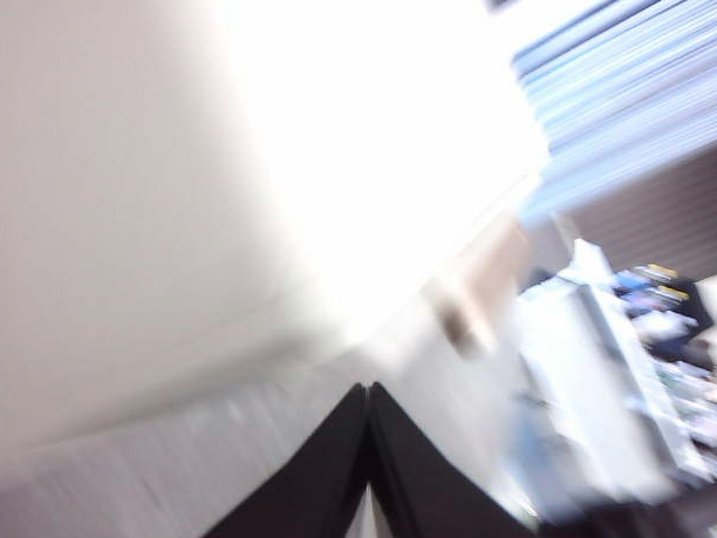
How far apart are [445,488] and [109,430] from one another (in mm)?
233

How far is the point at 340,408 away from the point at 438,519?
41 millimetres

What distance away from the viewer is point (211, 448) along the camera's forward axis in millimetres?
305

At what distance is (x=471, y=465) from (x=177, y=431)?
1.203ft

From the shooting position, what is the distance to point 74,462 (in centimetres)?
24.3

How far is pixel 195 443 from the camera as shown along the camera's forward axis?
297mm

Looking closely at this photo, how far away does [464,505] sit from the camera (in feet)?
0.23

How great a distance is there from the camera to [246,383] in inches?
13.57

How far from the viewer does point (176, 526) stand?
27.0 cm

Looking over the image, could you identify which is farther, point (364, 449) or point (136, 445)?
point (136, 445)

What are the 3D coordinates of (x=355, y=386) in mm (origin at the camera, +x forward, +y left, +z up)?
(120, 1, -27)

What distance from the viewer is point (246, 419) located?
1.095ft

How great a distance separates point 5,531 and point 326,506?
0.666 ft

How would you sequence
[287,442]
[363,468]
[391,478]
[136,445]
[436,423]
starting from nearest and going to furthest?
1. [391,478]
2. [363,468]
3. [136,445]
4. [287,442]
5. [436,423]

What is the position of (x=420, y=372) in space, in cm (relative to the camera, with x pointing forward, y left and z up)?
(54.8, -6.4, -10.7)

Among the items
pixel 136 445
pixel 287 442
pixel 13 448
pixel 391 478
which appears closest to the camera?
pixel 391 478

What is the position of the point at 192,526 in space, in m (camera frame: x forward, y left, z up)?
(0.277, 0.085, -0.133)

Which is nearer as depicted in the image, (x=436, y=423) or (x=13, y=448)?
(x=13, y=448)

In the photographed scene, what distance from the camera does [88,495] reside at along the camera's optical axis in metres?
0.24

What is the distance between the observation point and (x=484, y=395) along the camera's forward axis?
66.2 cm

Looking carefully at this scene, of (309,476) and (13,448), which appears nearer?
(309,476)

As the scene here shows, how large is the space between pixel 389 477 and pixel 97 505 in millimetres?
217

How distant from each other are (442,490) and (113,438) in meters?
0.23
